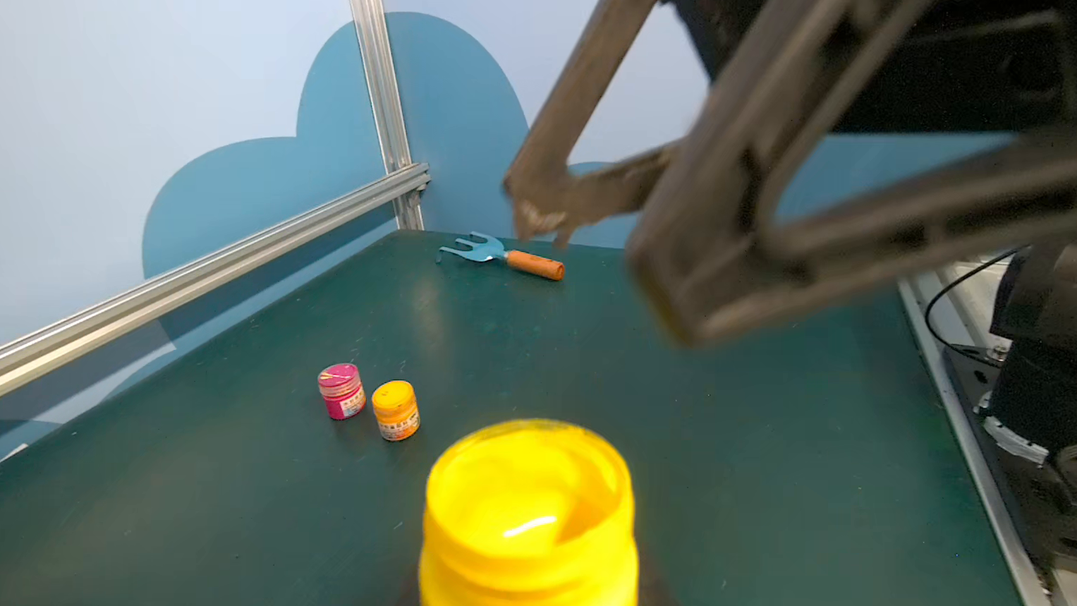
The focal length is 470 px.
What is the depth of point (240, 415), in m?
0.413
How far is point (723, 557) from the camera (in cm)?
27.3
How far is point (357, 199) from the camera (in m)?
0.666
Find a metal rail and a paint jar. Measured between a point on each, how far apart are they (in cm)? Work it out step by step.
Metal rail: at (137, 309), depth ≈ 45.2 cm
Paint jar: at (527, 591), depth ≈ 6.0 cm
Gap across the image ≈ 36.9 cm
Depth gap = 45.2 - 6.0 = 39.2 cm
Total distance = √(gap across the image² + depth gap²) = √(36.9² + 39.2²) = 53.8 cm
